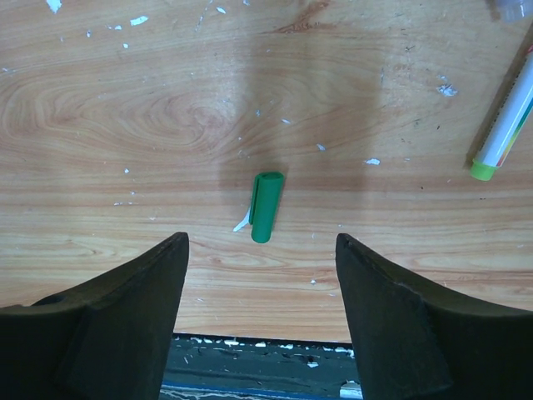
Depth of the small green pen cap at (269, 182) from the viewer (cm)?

approx. 16.1 cm

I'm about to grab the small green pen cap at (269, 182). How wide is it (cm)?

approx. 1.5 cm

